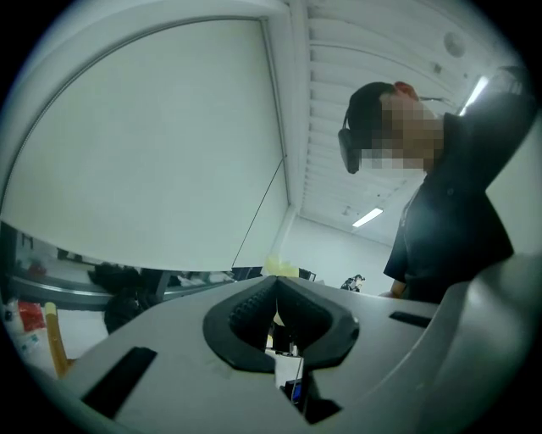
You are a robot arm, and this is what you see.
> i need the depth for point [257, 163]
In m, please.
Roughly 1.231m from the viewpoint.
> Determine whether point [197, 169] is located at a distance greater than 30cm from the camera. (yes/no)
yes
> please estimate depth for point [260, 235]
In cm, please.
Looks like 188.7cm.
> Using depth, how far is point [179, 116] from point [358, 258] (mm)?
roughly 4407mm
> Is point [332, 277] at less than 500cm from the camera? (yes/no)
yes
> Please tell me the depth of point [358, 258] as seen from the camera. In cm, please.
That's 322.7cm.
